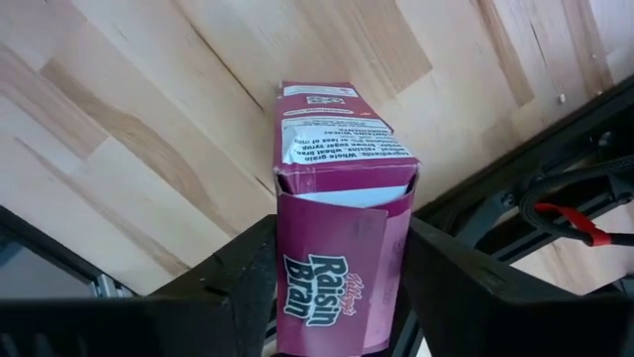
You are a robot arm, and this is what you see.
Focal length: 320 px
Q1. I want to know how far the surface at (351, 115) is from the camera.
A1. roughly 4.7 in

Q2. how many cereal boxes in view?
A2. just one

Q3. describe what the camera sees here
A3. A small purple Raisin Bran box sits between dark gripper fingers over a light wood surface, with black frame pieces and a red-and-black cable at the right.

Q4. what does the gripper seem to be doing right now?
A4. picking up or placing a cereal box

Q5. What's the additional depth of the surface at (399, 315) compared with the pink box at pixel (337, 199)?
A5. roughly 3.9 in

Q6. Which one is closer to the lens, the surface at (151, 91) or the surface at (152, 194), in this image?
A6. the surface at (151, 91)

